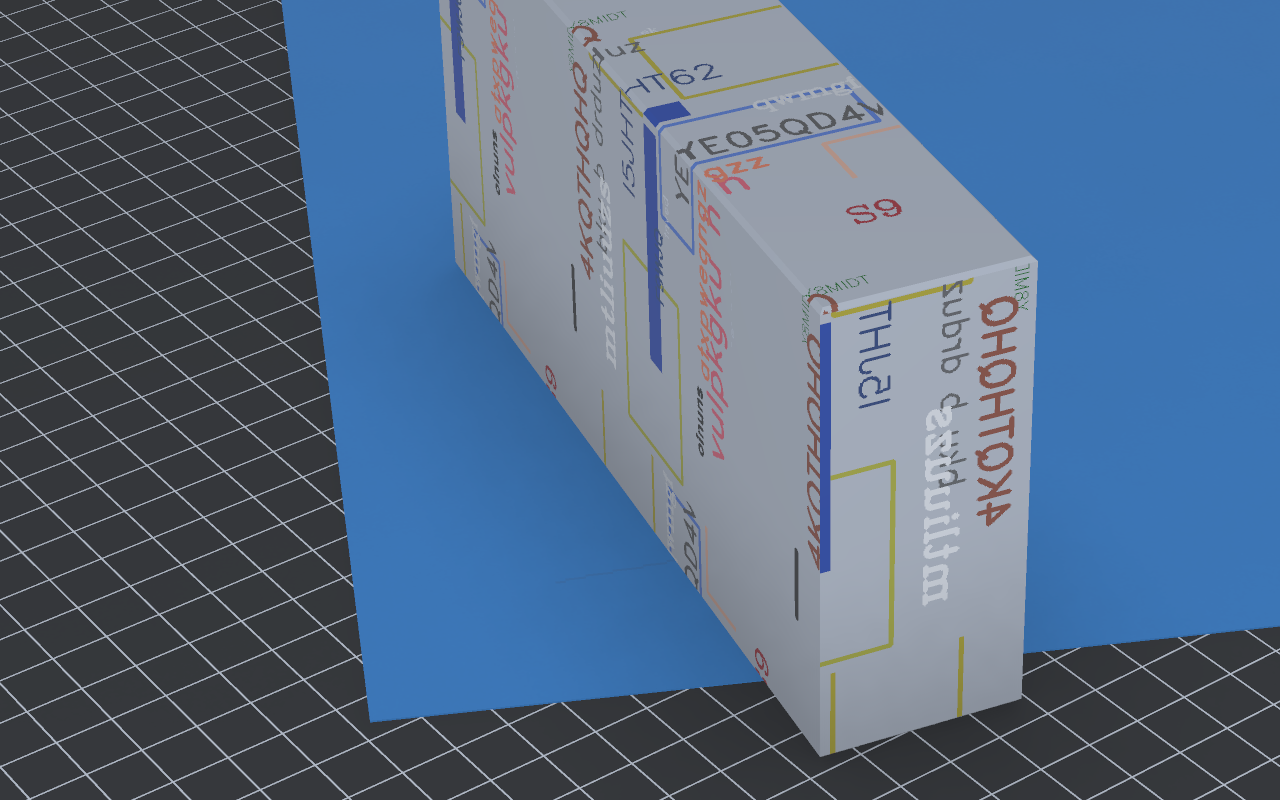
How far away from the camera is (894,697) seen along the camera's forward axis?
59.7 cm

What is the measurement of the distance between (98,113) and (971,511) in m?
0.27

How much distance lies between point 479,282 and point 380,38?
11.1 centimetres

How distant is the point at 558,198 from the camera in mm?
656

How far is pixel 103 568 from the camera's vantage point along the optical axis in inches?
25.48

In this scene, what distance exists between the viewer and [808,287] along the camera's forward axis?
556 mm

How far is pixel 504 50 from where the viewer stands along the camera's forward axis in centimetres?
66.5

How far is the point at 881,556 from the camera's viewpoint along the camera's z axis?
58.0 centimetres

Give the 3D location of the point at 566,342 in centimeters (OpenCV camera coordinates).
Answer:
(-1.3, -1.0, 67.2)

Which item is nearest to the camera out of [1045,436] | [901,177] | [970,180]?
[901,177]

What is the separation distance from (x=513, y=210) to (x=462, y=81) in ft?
0.09

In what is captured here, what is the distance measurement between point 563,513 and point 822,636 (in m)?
0.09

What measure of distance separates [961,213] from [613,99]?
2.82 inches

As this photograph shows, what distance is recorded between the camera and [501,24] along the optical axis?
0.66 meters

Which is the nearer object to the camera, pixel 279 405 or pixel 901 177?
pixel 901 177

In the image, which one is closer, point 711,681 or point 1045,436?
point 711,681

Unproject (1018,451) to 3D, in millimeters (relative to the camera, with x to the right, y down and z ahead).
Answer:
(59, 8, 580)

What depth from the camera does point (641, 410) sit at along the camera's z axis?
0.64 metres

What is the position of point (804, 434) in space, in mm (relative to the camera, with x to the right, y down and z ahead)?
(25, 5, 569)

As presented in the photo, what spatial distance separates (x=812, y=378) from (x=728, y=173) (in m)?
0.04

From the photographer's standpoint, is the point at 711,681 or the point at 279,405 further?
the point at 279,405

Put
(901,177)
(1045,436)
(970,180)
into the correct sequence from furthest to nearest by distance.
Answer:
1. (970,180)
2. (1045,436)
3. (901,177)

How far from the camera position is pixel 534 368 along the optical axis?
694 mm
